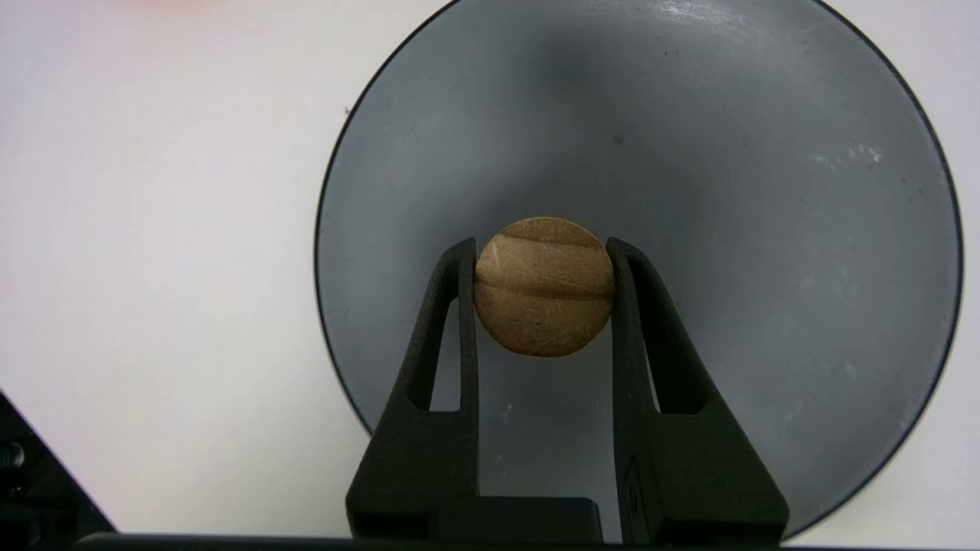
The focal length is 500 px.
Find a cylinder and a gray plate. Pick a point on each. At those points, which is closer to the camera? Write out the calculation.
Cylinder: at (544, 287), depth ≈ 13.3 cm
Gray plate: at (803, 268), depth ≈ 19.2 cm
Comparison: 13.3 < 19.2
Closer to the camera: cylinder
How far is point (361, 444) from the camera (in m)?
0.20
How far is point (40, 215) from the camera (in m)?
0.22
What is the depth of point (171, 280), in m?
0.21
